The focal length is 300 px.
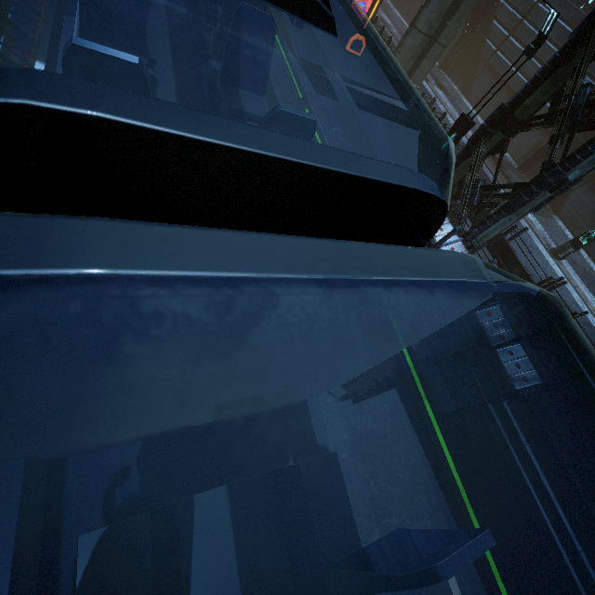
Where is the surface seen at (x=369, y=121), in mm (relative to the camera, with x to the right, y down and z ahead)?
(3241, -7925, 13383)

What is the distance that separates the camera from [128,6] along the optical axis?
2553 millimetres

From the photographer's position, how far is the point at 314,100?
12.9 meters

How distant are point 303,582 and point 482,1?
3270 centimetres

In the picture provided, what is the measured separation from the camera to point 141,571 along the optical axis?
1.42 metres

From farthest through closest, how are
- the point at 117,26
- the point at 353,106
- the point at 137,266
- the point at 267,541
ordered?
1. the point at 353,106
2. the point at 117,26
3. the point at 267,541
4. the point at 137,266

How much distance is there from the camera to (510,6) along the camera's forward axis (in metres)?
20.9

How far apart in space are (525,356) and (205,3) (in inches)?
407

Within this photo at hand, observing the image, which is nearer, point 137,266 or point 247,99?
point 137,266

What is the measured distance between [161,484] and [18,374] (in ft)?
9.51

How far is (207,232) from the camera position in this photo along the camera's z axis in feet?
2.26

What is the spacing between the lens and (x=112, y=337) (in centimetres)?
79

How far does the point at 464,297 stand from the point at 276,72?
16.9 m

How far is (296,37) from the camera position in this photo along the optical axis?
1653 cm

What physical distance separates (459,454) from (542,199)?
7.72m

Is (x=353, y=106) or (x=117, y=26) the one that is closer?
(x=117, y=26)

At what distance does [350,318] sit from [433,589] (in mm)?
1921

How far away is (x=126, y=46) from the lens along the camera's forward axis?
274 cm

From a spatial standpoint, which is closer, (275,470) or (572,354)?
(275,470)

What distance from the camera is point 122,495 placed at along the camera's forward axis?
2.92m

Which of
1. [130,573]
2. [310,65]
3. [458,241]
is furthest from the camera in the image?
[310,65]

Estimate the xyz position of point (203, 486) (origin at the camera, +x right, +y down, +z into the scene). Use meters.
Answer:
(-1.03, 2.06, 3.23)

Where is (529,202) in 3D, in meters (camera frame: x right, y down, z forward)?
(6.82, -2.80, 8.75)
